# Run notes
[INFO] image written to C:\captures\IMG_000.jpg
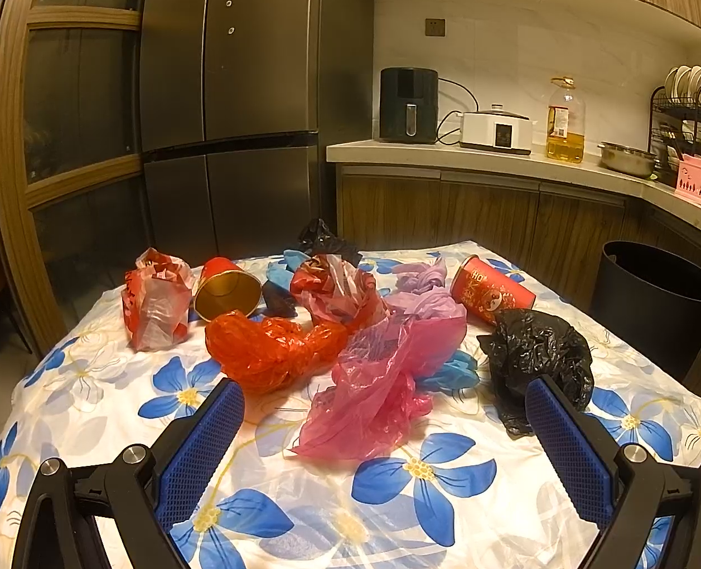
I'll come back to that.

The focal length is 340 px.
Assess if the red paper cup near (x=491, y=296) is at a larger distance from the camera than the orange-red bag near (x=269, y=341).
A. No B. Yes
B. Yes
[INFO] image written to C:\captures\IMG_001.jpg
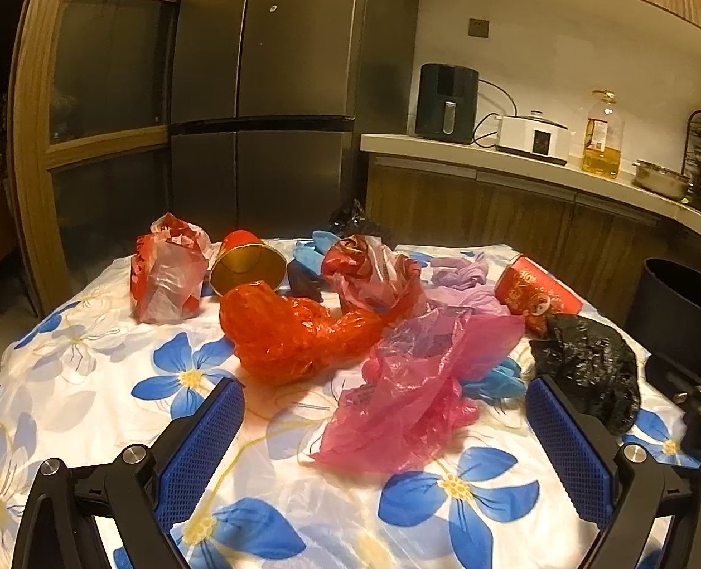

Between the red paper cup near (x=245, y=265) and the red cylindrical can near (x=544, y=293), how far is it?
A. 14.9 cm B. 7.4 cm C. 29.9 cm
C. 29.9 cm
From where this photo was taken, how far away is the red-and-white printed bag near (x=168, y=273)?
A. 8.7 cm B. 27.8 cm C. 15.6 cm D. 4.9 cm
B. 27.8 cm
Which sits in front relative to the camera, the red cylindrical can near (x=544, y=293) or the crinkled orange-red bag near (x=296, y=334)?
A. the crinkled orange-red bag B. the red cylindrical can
A. the crinkled orange-red bag
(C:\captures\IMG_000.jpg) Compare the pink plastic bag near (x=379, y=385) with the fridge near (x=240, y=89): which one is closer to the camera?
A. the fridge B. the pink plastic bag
B. the pink plastic bag
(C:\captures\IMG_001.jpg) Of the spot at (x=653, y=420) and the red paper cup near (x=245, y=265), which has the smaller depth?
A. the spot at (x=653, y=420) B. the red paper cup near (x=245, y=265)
A. the spot at (x=653, y=420)
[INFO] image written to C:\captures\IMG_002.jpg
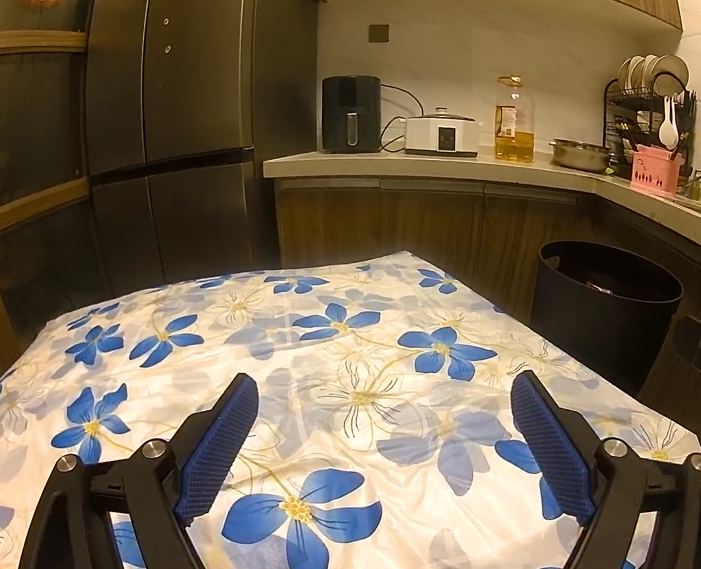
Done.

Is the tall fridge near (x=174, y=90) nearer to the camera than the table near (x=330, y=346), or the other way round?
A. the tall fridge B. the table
B. the table
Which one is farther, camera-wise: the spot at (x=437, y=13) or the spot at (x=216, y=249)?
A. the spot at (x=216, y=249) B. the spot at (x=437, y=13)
B. the spot at (x=437, y=13)
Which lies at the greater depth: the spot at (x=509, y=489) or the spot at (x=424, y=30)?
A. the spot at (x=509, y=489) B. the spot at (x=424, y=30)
B. the spot at (x=424, y=30)
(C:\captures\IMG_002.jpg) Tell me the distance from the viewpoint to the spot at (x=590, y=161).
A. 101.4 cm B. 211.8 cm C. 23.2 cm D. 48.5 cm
A. 101.4 cm
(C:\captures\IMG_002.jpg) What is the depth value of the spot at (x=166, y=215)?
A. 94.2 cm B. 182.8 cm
A. 94.2 cm
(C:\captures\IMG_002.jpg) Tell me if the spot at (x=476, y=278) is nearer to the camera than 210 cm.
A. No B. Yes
B. Yes
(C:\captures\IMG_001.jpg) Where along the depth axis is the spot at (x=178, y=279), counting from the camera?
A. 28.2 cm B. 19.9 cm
A. 28.2 cm
